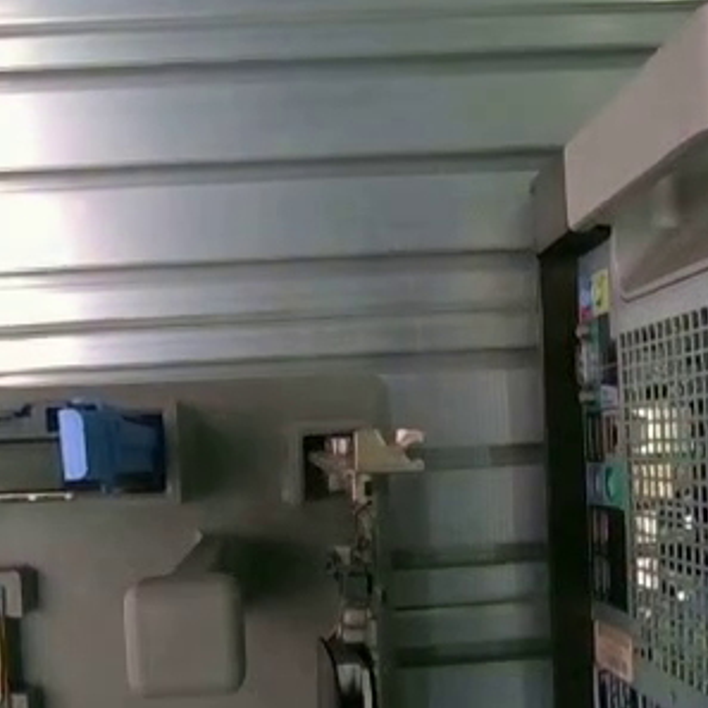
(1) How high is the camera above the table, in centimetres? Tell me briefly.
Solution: It's 38.0 centimeters up.
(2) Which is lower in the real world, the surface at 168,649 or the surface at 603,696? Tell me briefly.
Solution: It's the surface at 603,696.
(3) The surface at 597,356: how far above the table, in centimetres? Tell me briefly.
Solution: It's 3.7 centimeters up.
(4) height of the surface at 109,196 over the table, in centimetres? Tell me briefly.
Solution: It's 0.0 centimeters up.
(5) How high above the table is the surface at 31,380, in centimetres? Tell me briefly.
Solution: Its height is 0.0 centimeters.
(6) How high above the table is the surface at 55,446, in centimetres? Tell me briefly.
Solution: Its height is 15.6 centimeters.
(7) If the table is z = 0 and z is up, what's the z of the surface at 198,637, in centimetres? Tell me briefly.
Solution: Its height is 14.6 centimeters.
